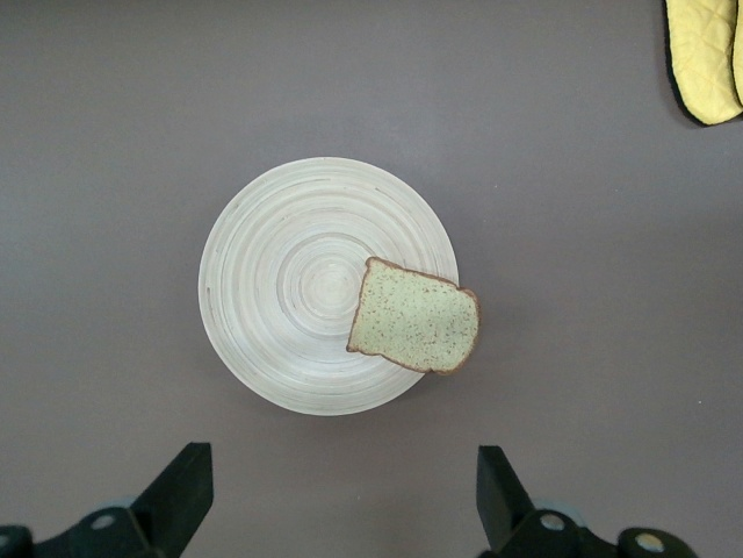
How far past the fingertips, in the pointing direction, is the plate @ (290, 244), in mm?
Roughly 377 millimetres.
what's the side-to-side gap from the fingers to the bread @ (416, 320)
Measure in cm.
5.6 centimetres right, more or less.
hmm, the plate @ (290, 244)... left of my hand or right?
Left.
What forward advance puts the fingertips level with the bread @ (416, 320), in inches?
13.5 inches ahead.
